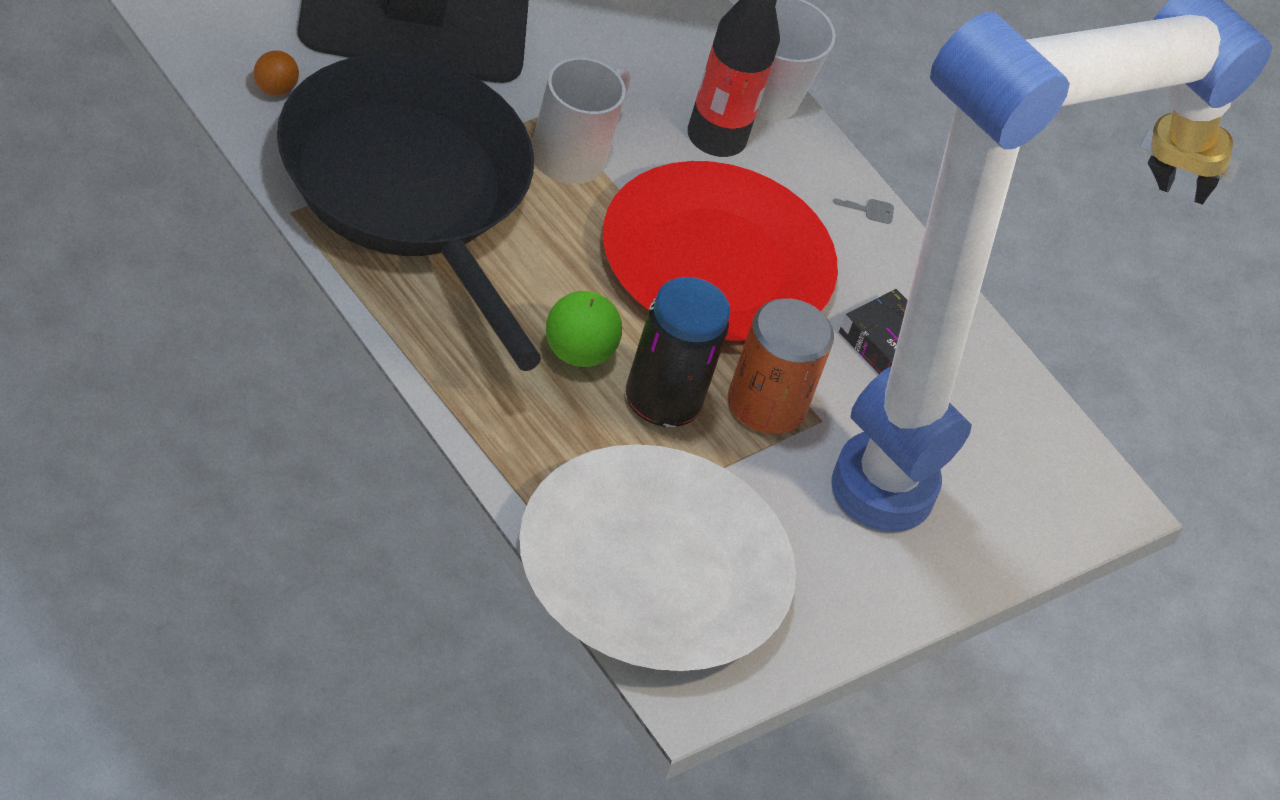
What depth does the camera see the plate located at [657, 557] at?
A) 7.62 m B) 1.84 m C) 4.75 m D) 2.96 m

D

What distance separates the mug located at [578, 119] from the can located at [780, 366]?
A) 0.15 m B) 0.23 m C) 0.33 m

C

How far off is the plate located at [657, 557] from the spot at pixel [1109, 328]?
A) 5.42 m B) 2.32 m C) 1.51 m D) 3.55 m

C

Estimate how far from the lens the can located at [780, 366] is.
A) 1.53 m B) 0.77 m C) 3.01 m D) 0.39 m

C

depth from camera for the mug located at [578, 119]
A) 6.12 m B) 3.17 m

B

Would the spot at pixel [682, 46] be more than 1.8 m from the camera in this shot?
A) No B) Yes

B

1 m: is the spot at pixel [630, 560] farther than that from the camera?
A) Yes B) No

A

